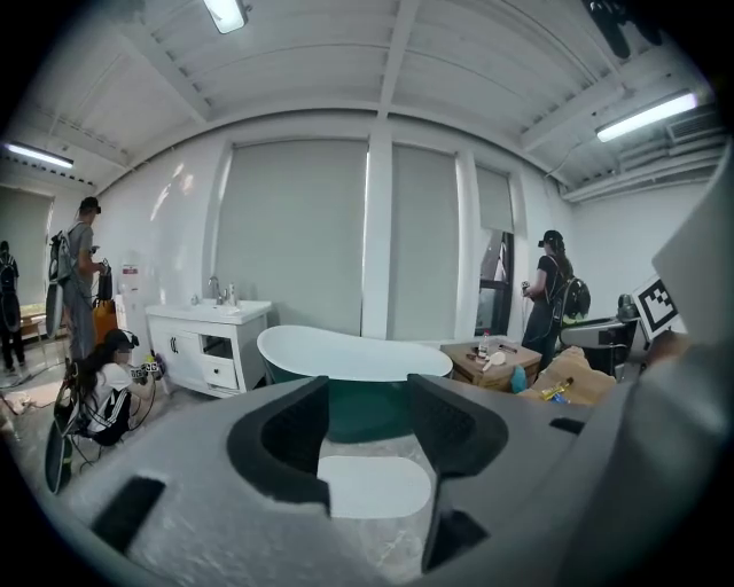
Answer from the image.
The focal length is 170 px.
<question>Does point (396, 217) lie beyond 2.6 ft of the camera?</question>
<answer>Yes</answer>
<question>From this vantage point, how far off is point (458, 352), in feet? No need to be exact. Reply in plain English.</question>
<answer>The z-distance from the camera to point (458, 352) is 4 ft.</answer>
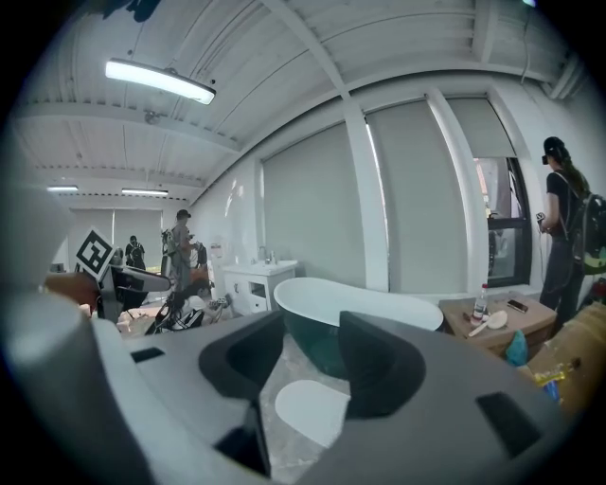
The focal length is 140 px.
<question>Does point (378, 146) lie beyond 2.2 ft of the camera?</question>
<answer>Yes</answer>
<question>From this vantage point, how far off is point (365, 153), in feet? No need to be exact. Reply in plain English.</question>
<answer>The z-distance from the camera to point (365, 153) is 4 ft.</answer>
